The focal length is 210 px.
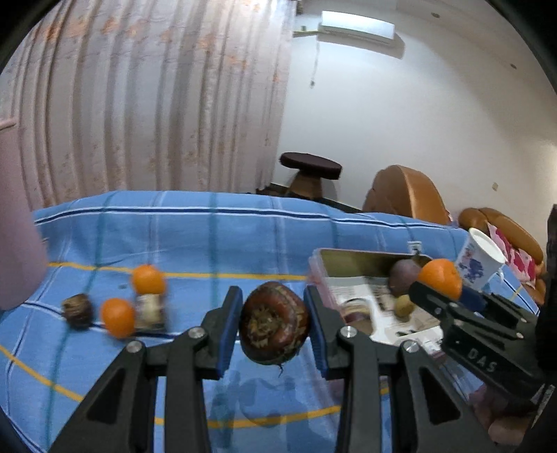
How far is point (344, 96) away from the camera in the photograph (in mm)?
1860

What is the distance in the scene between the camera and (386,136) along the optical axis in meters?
1.910

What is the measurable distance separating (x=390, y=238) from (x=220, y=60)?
143.5 centimetres

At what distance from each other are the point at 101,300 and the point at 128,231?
9.3 centimetres

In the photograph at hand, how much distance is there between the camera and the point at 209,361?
63 mm

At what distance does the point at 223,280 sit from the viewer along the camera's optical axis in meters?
0.228

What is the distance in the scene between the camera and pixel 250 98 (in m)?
1.565

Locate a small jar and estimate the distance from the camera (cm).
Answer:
(150, 312), 14.7 cm

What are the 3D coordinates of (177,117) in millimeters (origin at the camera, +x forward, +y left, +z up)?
(982, 537, 686)

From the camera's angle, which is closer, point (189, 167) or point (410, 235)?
point (410, 235)

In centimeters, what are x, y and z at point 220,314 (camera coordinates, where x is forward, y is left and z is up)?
(8.9, 2.3, -3.4)

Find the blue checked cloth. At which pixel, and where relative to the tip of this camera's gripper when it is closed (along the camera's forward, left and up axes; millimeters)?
[209,237], offset (111, 73, 36)

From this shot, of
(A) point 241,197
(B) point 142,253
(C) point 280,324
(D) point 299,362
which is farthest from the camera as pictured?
(A) point 241,197

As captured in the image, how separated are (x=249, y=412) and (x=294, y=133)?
253.4cm

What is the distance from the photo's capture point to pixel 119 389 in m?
0.043

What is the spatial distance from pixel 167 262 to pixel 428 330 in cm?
32.7

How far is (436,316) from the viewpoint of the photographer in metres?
0.112

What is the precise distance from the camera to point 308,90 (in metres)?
1.950
